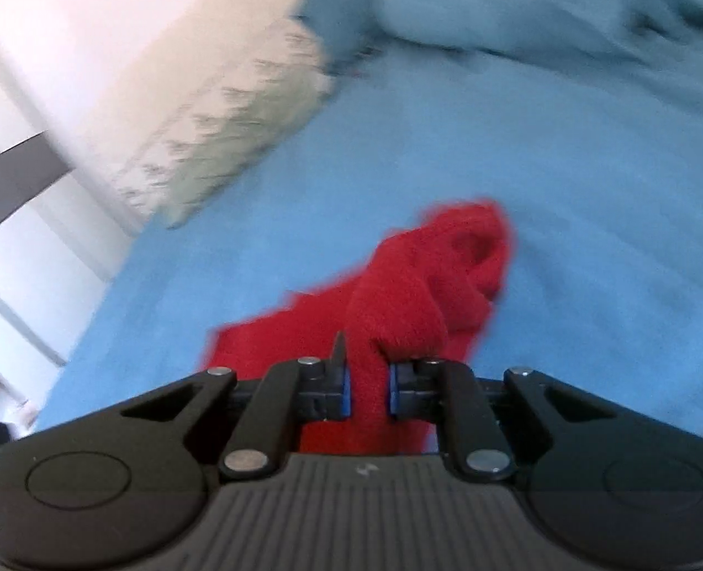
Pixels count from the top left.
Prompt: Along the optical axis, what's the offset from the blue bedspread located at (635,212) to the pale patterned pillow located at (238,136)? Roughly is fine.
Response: My estimate is 87 centimetres.

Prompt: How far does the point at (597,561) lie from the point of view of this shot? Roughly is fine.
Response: 4 centimetres, roughly.

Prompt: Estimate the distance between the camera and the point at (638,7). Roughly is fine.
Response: Maybe 22 centimetres.

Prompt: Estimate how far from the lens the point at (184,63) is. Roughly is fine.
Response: 127 centimetres, roughly.

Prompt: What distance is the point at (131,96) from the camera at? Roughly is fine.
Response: Approximately 133 centimetres.

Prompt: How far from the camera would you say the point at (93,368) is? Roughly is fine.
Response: I'd estimate 68 centimetres.

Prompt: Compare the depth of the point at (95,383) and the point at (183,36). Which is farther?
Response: The point at (183,36).

